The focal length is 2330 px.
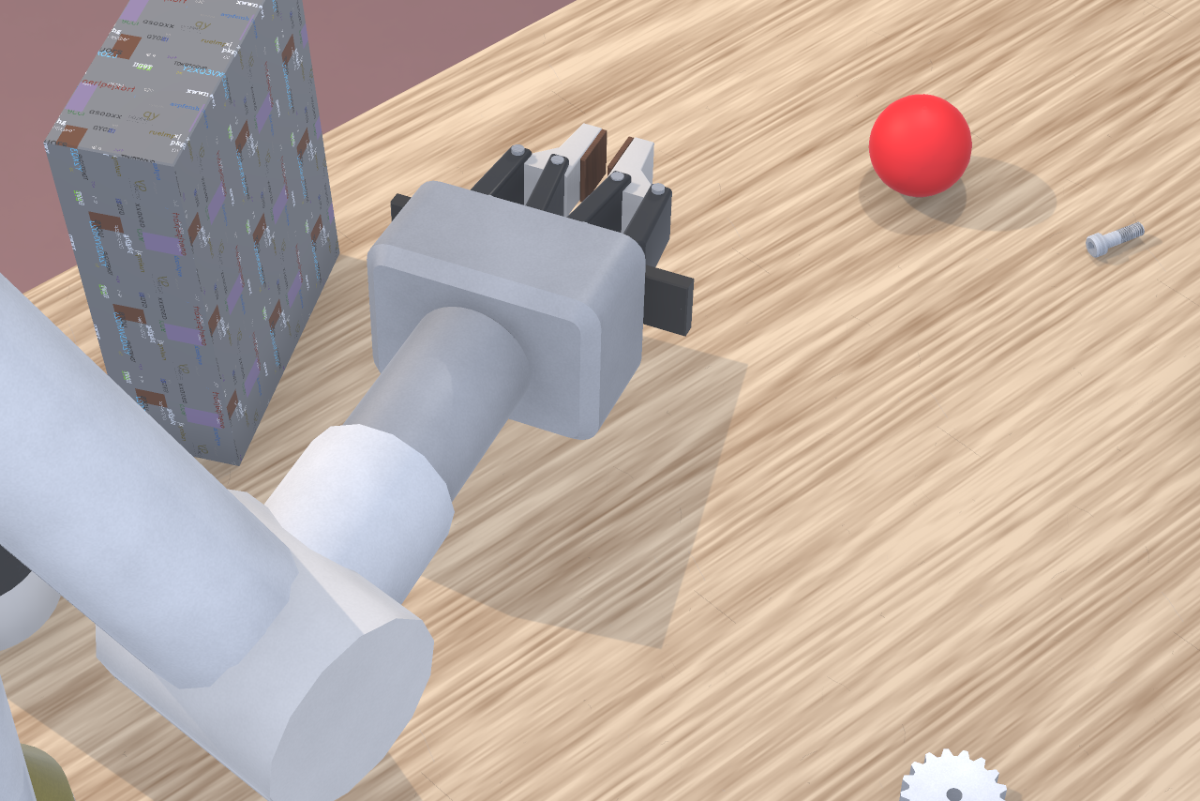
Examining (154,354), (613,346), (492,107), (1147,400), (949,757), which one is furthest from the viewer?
(492,107)

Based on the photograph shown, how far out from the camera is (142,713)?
3.597 feet

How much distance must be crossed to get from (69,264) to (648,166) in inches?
66.53

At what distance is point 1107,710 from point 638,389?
0.965ft

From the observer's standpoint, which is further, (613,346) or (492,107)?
(492,107)

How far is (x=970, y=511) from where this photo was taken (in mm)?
1164

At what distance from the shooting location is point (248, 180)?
3.679ft

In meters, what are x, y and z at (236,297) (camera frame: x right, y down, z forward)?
(-0.177, -0.050, 1.137)

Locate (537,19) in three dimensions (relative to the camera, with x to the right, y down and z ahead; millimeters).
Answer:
(-71, -431, 2634)

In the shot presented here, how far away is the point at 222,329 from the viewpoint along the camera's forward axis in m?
1.126

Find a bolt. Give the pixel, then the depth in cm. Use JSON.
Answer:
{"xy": [1112, 239], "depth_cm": 126.9}

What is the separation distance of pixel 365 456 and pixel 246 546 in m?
0.070

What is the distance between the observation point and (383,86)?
2567mm

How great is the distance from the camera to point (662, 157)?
1.329 metres

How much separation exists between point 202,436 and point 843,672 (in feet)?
1.127

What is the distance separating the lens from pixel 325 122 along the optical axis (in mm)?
2532

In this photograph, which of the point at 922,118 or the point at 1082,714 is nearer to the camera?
the point at 1082,714

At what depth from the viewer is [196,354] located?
112.6cm
